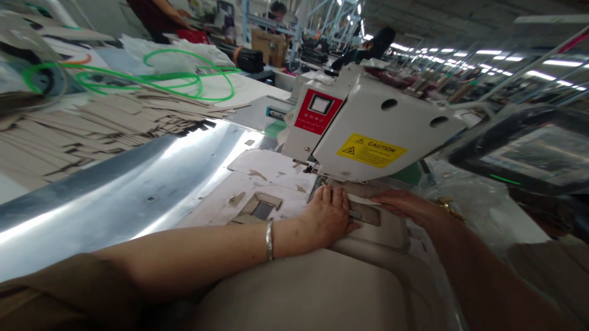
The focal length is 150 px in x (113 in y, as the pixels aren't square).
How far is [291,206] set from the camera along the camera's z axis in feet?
0.948

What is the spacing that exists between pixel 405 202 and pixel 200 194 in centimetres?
37.1

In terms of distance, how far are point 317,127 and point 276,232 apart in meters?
0.180

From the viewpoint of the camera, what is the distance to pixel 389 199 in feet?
0.966

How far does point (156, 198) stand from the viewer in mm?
243

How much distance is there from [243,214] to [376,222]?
263mm

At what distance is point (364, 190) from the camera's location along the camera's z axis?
1.170 feet

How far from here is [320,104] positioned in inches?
5.60

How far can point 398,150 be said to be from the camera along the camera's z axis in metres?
0.157

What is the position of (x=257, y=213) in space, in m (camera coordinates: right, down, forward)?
(-0.072, 0.113, 0.264)

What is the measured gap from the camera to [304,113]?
158 millimetres

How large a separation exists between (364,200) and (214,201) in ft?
0.989

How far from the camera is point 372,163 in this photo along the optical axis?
18.0cm

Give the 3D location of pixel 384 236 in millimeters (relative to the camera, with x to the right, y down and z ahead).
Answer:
(168, 178, 284)

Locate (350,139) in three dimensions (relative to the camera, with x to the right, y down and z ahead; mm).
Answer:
(59, -41, 162)

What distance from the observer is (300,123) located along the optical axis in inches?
6.72

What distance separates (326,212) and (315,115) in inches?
7.50
